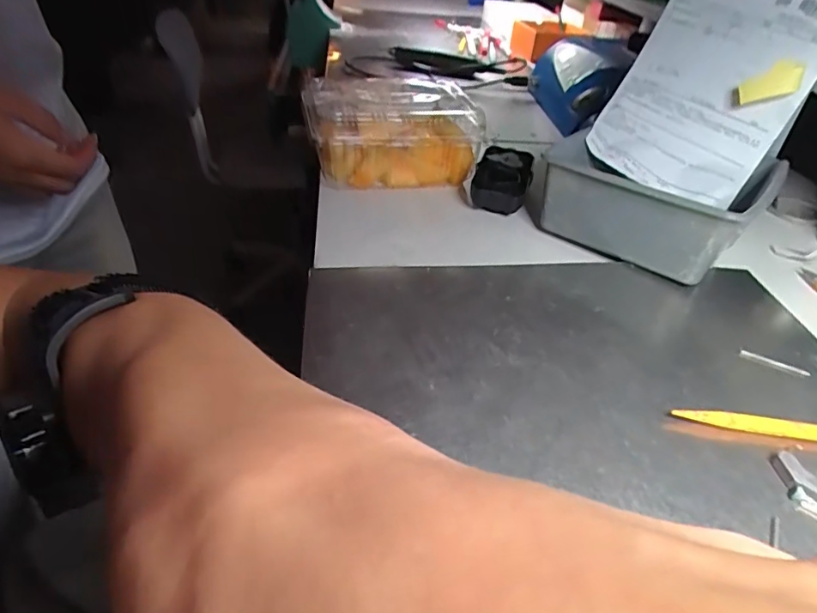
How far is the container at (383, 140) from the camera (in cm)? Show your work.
Edge pixels: (308, 133), (486, 133)
Real size ≈ 17.5 cm
Apparent size = 486 − 308 = 178 px
Focal length ≈ 510 px
Distance from the camera = focal length × real size / apparent size = 510 × 17.5 / 178 = 50.1 cm
